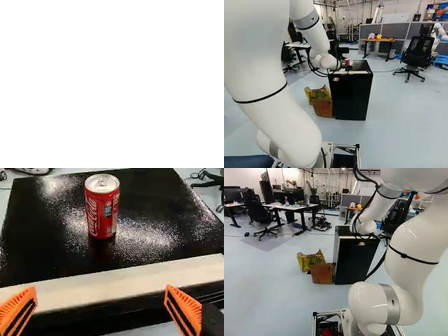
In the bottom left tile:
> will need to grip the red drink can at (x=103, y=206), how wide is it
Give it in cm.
5.5cm.
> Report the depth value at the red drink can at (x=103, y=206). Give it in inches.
10.3in.
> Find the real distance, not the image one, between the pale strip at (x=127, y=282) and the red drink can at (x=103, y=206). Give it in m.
0.128m.
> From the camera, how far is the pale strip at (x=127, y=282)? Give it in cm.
26.9cm.
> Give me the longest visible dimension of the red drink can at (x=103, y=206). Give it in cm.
11.4cm.
